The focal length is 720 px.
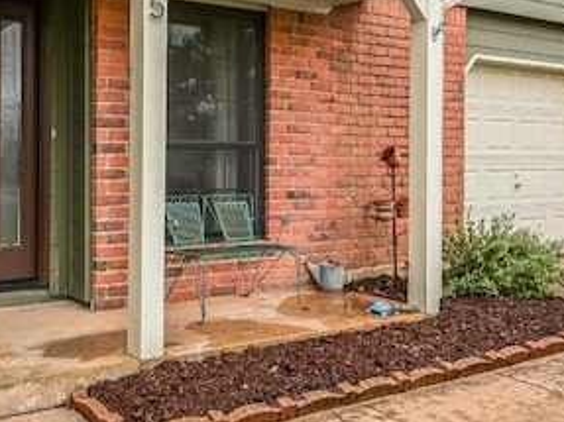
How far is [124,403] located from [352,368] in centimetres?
123

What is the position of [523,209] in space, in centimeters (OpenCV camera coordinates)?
(233, -4, 757)

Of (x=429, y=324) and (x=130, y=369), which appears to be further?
(x=429, y=324)

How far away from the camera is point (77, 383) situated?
329cm

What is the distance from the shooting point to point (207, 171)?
5.18 meters

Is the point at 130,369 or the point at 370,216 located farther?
the point at 370,216

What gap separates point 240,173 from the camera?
5352 millimetres

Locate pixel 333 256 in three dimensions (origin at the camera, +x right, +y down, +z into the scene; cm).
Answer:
(38, 34, 578)

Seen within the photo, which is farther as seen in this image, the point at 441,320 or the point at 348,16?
the point at 348,16

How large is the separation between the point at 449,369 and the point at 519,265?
1.91 meters

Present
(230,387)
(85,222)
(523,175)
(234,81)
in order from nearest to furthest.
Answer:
(230,387), (85,222), (234,81), (523,175)

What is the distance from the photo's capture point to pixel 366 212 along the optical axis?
597 cm

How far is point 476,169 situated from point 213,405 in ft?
15.0

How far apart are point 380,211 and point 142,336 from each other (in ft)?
8.63

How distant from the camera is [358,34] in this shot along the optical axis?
19.1ft

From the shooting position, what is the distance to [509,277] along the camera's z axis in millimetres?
5583

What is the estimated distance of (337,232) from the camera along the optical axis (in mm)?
5806

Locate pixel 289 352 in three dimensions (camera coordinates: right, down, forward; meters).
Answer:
(0.03, 0.75, 3.96)

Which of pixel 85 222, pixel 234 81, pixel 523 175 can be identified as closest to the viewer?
pixel 85 222

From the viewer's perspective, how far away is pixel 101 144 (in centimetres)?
436

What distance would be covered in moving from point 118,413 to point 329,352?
1.33m

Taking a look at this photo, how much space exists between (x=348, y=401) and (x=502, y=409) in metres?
0.71

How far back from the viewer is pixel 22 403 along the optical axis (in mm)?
3116
